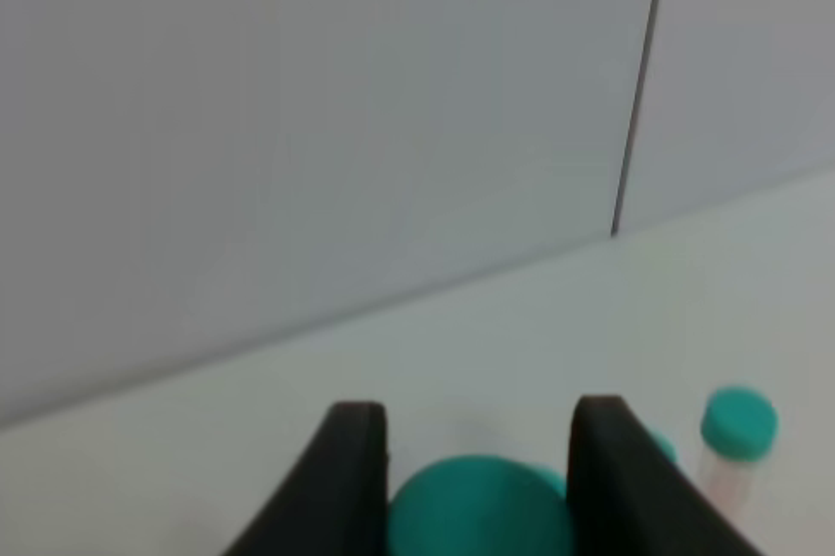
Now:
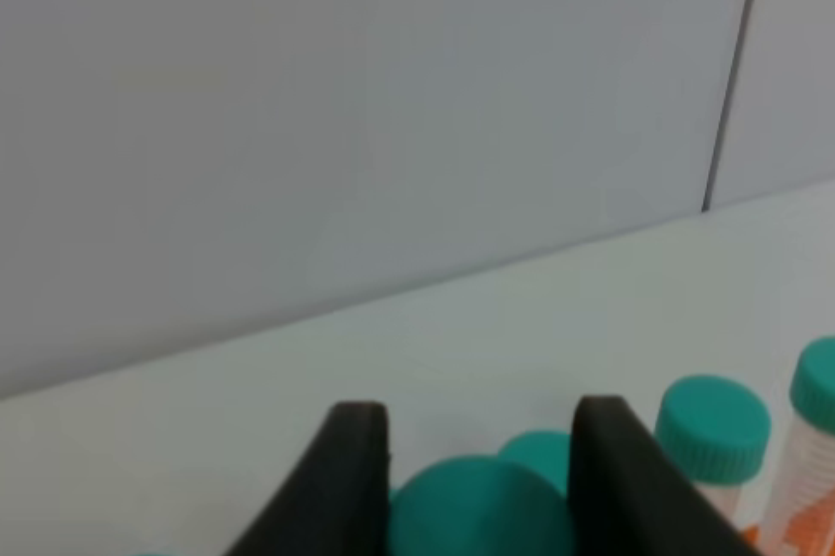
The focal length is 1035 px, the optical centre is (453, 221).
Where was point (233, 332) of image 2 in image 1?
[200, 356]
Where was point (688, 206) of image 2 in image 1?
[599, 229]
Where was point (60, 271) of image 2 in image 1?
[53, 320]
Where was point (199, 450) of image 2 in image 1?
[171, 466]
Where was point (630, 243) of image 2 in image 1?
[544, 266]
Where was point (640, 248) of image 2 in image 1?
[553, 271]
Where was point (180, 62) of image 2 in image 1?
[148, 157]
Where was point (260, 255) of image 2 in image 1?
[221, 296]
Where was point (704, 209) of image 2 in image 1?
[613, 233]
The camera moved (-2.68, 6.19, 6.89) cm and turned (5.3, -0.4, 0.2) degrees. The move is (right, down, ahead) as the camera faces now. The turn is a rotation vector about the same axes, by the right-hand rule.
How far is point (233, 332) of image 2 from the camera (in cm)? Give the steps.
Same point in image 1: (200, 356)
Lens distortion: small
Corrected for the turn = (200, 356) rotated by (-5.3, 0.4, -0.2) degrees = (204, 455)
Parallax in y = 455 - 332 = 123 px
Pixels from centre = 455 - 221 = 234 px
Depth = (focal length * move down - pixels from centre * move ahead) / parallax = (1035 * 6.19 - 234 * 6.89) / 123 = (6406.65 - 1612.26) / 123 = 4794.39 / 123 = 39.0 cm
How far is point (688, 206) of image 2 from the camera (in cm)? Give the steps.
Same point in image 1: (599, 229)
Lens distortion: small
Corrected for the turn = (599, 229) rotated by (-5.3, 0.4, -0.2) degrees = (607, 325)
Parallax in y = 325 - 206 = 119 px
Pixels from centre = 325 - 221 = 104 px
Depth = (focal length * move down - pixels from centre * move ahead) / parallax = (1035 * 6.19 - 104 * 6.89) / 119 = (6406.65 - 716.56) / 119 = 5690.09 / 119 = 47.8 cm
